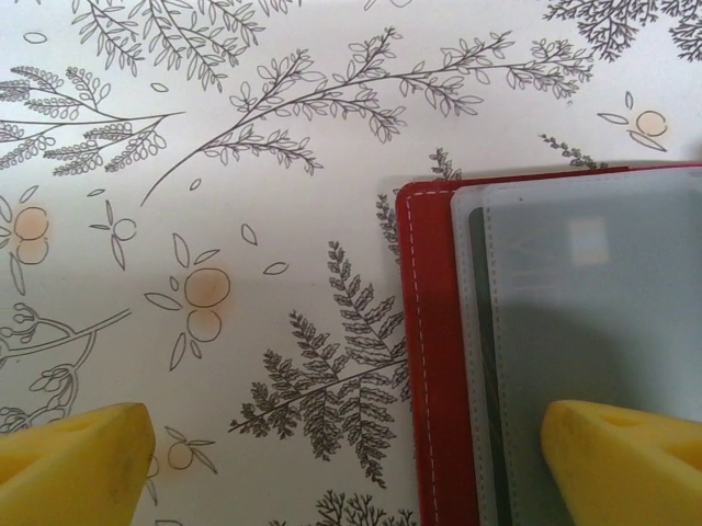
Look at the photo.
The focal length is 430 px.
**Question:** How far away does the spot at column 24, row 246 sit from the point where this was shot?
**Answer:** 123 millimeters

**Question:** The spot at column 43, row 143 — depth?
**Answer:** 128 millimeters

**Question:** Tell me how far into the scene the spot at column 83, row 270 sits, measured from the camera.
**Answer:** 120 millimeters

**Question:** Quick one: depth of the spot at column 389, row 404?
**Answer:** 106 millimeters

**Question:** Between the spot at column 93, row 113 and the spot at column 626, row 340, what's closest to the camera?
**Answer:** The spot at column 626, row 340

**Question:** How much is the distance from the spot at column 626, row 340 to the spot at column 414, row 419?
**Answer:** 53 millimeters

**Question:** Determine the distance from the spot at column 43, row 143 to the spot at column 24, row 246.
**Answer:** 32 millimeters

